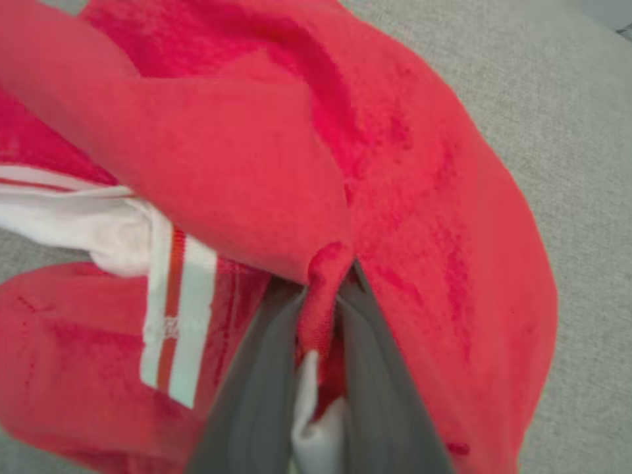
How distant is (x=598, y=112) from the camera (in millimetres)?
176

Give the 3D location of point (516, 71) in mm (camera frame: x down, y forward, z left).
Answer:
(-90, 171, -109)

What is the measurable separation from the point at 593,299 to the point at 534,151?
0.074 meters

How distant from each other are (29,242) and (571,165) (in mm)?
243

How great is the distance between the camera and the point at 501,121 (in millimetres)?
159

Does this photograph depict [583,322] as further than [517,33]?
No

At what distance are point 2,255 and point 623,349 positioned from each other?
260 millimetres

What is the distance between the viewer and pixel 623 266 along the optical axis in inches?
6.01

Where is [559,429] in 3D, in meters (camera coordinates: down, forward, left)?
(0.078, 0.129, -0.099)

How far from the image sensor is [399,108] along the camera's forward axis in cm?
13.4

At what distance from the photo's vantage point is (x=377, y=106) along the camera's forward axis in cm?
13.2

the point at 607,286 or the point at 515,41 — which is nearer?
the point at 607,286

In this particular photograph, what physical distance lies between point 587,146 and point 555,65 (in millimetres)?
53

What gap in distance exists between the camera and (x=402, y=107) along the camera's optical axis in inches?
5.29

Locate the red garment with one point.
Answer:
(255,171)

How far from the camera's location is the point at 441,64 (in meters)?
0.161

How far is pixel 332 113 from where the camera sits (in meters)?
0.132
